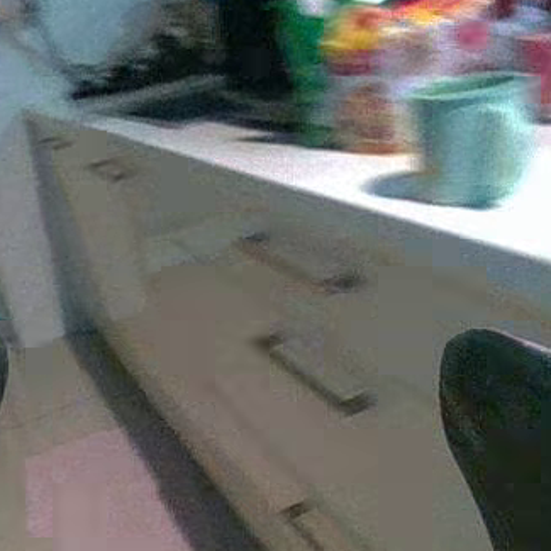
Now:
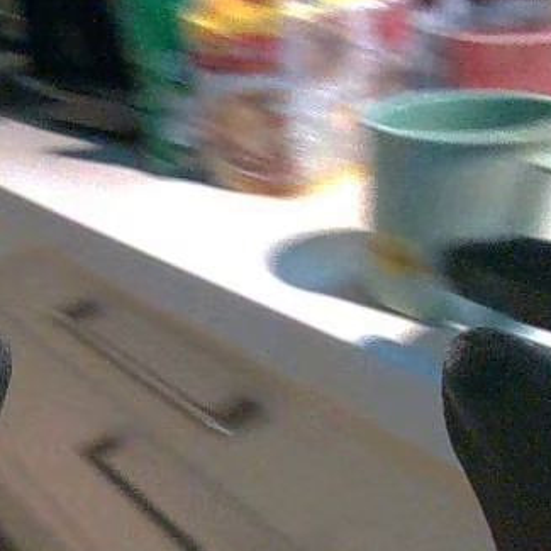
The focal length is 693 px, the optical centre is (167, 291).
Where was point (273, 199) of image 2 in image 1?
[383, 156]
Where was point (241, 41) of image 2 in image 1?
[357, 54]
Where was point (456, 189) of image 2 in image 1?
[446, 126]
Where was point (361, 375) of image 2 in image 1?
[401, 238]
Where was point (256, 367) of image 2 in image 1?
[352, 250]
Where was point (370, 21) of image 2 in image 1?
[449, 33]
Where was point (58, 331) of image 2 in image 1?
[239, 262]
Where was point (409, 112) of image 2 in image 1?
[439, 88]
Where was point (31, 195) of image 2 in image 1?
[222, 165]
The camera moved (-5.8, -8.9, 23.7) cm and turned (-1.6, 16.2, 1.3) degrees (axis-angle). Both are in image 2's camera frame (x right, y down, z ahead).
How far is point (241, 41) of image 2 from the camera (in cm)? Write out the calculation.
Same point in image 1: (357, 54)
Lens distortion: small
Without the rotation = (357, 54) rotated by (1.6, -16.2, -1.3) degrees = (152, 39)
Parallax in x = 152 - 241 = -89 px
Pixels from centre = 152 - 167 = -15 px
Depth = (focal length * move right - pixels from centre * move ahead) / parallax = (693 * (-5.8) - (-15) * 23.7) / (-89) = (-4019.4 - (-355.5)) / (-89) = -3663.9 / (-89) = 41.2 cm
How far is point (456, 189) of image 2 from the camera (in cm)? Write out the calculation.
Same point in image 1: (446, 126)
Lens distortion: small
Without the rotation = (446, 126) rotated by (1.6, -16.2, -1.3) degrees = (234, 113)
Parallax in x = 234 - 456 = -222 px
Pixels from centre = 234 - 167 = 67 px
Depth = (focal length * move right - pixels from centre * move ahead) / parallax = (693 * (-5.8) - 67 * 23.7) / (-222) = (-4019.4 - 1587.9) / (-222) = -5607.3 / (-222) = 25.3 cm
